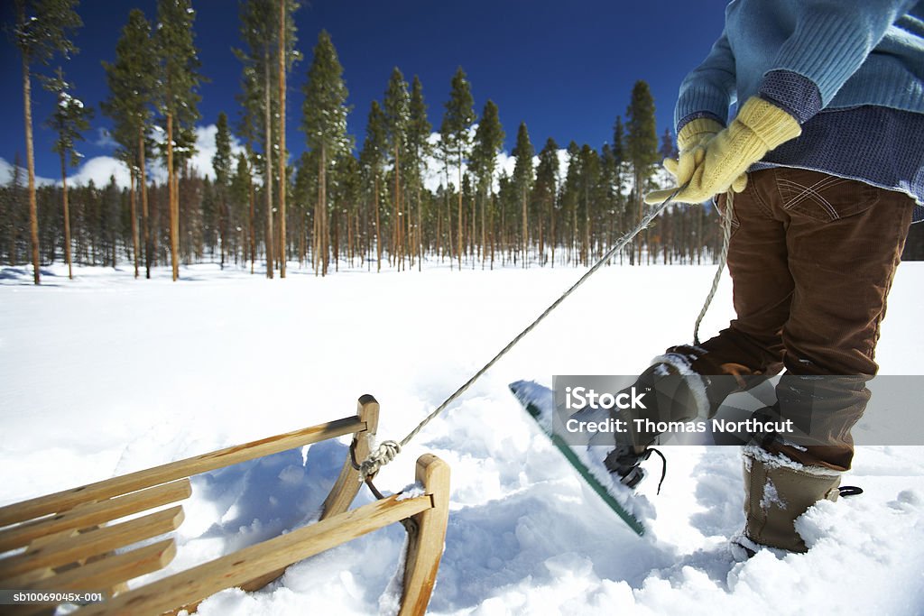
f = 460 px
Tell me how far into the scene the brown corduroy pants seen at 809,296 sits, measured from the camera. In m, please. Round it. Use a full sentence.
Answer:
The estimated depth of the brown corduroy pants seen at 809,296 from the camera is 0.80m.
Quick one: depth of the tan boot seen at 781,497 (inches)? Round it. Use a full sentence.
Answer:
From the lens, the tan boot seen at 781,497 is about 32in away.
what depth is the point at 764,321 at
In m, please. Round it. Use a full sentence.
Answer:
The distance between the lens and the point at 764,321 is 0.98m.
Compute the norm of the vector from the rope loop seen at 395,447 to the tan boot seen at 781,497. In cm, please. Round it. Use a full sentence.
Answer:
The rope loop seen at 395,447 and the tan boot seen at 781,497 sit about 70cm from each other.
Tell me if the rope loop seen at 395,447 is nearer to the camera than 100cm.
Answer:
Yes
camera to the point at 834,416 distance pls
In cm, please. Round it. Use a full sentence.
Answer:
From where the picture was taken, the point at 834,416 is about 78cm away.
